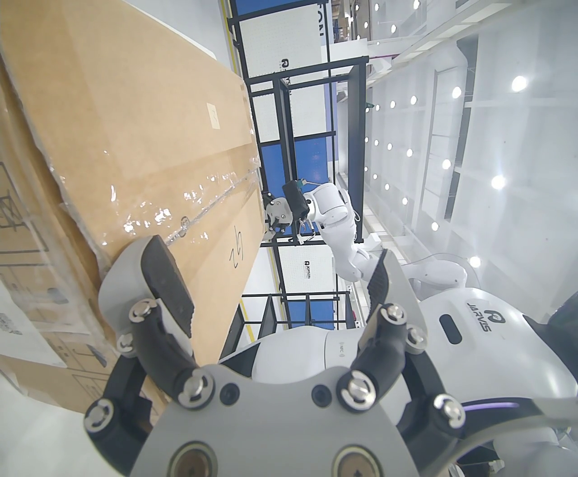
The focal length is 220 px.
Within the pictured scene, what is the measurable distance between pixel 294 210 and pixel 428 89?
5.303m

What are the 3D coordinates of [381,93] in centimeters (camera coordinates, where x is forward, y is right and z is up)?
(513.0, 258.7, 364.6)

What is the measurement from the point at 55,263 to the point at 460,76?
5.301 meters

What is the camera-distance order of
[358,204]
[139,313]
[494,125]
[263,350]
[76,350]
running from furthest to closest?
1. [494,125]
2. [358,204]
3. [263,350]
4. [76,350]
5. [139,313]

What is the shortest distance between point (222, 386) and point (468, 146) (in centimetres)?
502.3

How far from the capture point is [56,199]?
0.072 m

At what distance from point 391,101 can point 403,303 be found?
644.8 centimetres

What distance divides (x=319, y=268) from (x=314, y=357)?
127.44 inches

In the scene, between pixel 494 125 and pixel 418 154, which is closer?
pixel 494 125

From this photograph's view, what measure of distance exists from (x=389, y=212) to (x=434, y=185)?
1.309m

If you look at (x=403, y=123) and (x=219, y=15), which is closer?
(x=219, y=15)

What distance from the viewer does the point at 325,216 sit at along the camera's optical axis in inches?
22.79

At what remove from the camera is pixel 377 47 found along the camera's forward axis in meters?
3.821

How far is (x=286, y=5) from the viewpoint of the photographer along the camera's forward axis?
2.250 m

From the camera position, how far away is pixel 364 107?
2.801 feet

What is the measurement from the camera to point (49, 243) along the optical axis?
73 millimetres

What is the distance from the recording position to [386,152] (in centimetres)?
541.2

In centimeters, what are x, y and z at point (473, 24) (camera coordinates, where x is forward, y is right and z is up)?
(256.9, 274.8, 302.6)

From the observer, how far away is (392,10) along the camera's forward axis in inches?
141.03

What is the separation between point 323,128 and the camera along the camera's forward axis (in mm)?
2854

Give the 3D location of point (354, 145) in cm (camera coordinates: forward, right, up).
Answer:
(101.9, 37.3, 46.0)

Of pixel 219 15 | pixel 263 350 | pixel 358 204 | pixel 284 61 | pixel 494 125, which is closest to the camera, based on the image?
pixel 263 350
